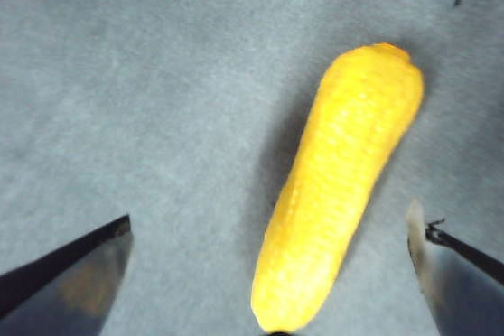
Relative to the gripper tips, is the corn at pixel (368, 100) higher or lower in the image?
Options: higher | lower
higher
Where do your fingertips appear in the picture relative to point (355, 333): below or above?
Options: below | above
above
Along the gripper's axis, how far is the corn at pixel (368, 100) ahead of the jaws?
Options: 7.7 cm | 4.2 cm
4.2 cm
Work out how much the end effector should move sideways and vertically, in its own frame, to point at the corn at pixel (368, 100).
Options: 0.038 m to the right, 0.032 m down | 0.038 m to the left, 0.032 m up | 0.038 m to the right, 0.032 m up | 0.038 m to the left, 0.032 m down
0.038 m to the right, 0.032 m up
